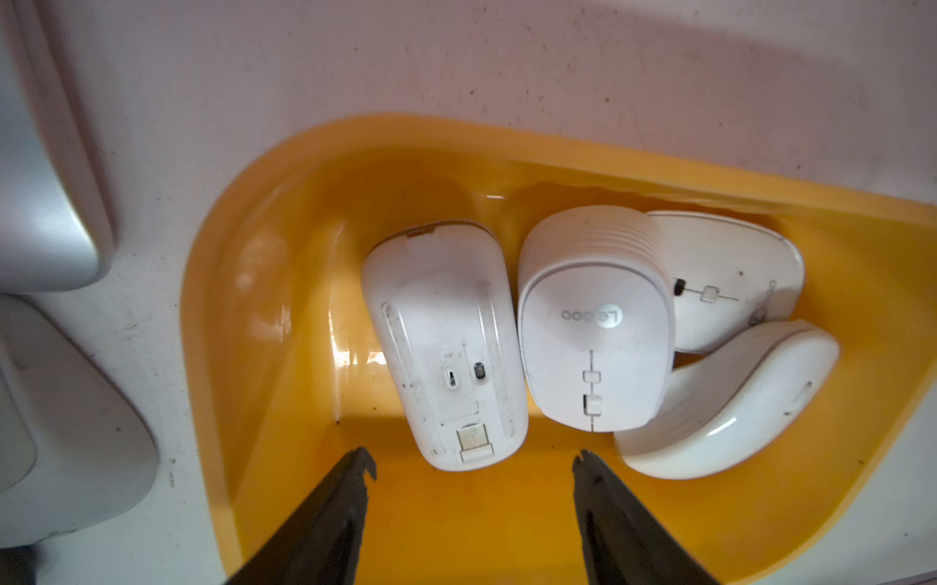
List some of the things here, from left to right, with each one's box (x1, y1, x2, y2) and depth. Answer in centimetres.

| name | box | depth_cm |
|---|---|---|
| white computer mouse | [362, 222, 528, 471] | 11.7 |
| white computer mouse | [518, 206, 674, 432] | 12.2 |
| white computer mouse | [615, 321, 839, 479] | 13.8 |
| white computer mouse | [648, 211, 805, 353] | 13.3 |

